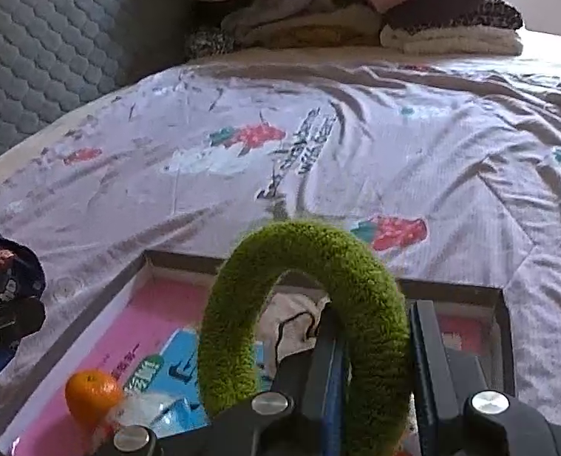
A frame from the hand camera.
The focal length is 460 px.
(1) If I'm looking through this camera, how far away is the spot at column 168, row 222?
Solution: Roughly 47.5 centimeters
(2) If I'm looking through this camera, how far away is the spot at column 219, row 185?
Solution: Roughly 53.6 centimeters
(3) If I'm looking through this camera, how far away is the spot at column 165, row 446?
Solution: Roughly 7.6 centimeters
(4) If I'm looking through this camera, how far away is the spot at column 341, row 97?
Solution: Roughly 73.4 centimeters
(5) If I'm looking through this camera, how far away is the spot at column 360, row 167?
Solution: Roughly 53.4 centimeters
(6) If I'm looking through this camera, how far away is the spot at column 519, row 125?
Solution: Roughly 57.0 centimeters
(7) For this image, is the spot at column 93, row 412 less than 13 centimeters away from the camera?
Solution: No
